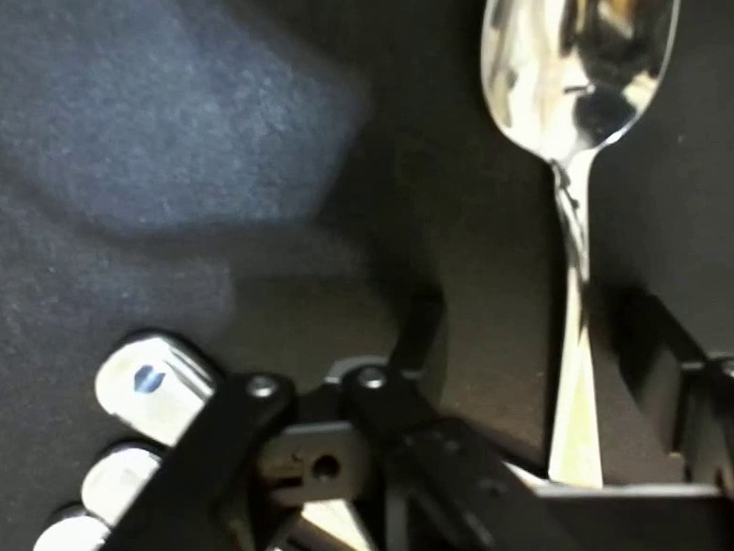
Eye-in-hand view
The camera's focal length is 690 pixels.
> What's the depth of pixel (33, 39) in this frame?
13.9 cm
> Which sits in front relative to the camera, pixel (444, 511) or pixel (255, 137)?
pixel (444, 511)
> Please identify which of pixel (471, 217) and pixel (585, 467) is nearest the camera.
pixel (471, 217)
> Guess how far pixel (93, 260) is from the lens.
15.6 cm
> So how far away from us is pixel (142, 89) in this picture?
14.3 cm
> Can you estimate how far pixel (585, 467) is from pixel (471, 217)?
7.8 cm
